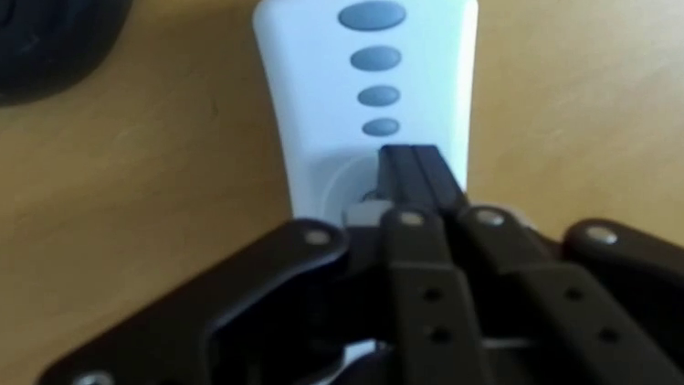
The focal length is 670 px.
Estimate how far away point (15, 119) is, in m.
0.20
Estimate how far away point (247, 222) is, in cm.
21.0
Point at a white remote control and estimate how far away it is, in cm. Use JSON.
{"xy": [364, 32], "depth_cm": 17.8}
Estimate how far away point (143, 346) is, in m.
0.09
